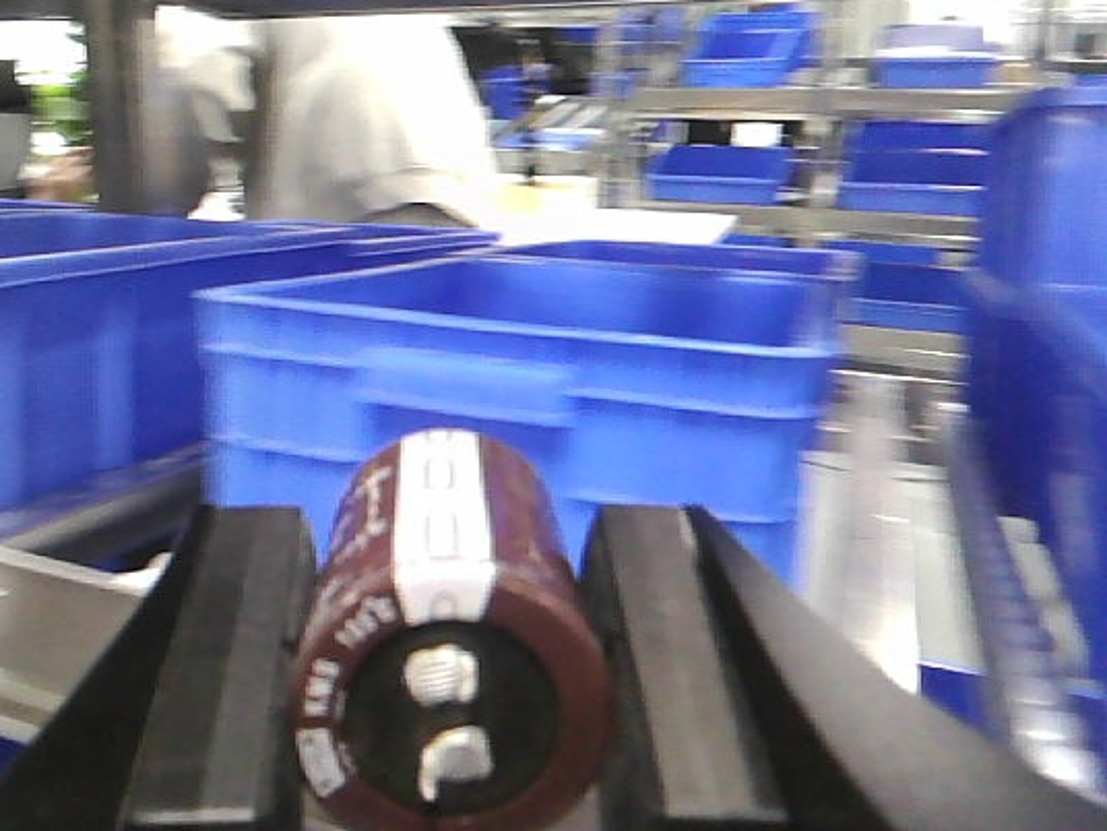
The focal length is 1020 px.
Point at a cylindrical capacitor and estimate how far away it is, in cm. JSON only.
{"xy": [449, 708], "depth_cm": 10.0}
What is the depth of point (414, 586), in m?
0.099
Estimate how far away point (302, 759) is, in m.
0.095
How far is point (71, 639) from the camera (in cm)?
54.6
